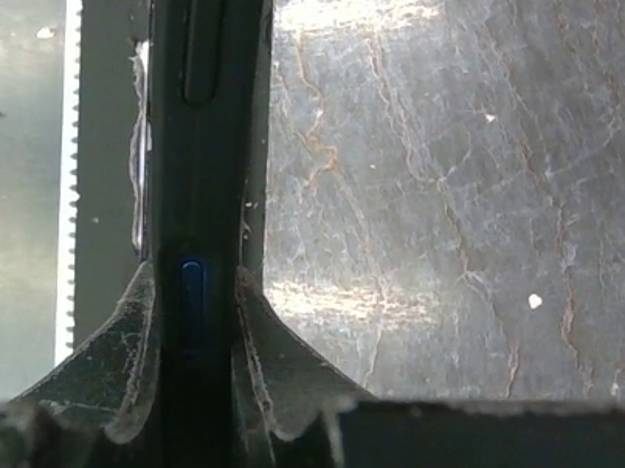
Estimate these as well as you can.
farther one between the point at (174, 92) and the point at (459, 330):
the point at (459, 330)
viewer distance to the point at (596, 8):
354 millimeters
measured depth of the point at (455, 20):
371 millimeters
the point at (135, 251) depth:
429 millimeters
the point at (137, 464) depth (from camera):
68 millimeters
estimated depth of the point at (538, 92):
363 millimeters
